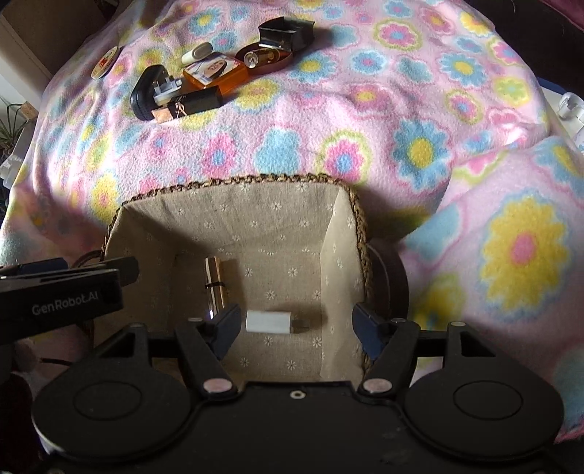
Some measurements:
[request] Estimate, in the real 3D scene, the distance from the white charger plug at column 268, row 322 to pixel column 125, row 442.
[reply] 19.8 cm
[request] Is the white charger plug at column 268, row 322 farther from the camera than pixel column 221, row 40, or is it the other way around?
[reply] pixel column 221, row 40
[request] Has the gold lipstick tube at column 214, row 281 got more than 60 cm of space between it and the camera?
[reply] no
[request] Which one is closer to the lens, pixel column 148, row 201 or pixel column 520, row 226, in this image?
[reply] pixel column 520, row 226
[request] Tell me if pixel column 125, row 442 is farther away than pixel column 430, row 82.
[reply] no
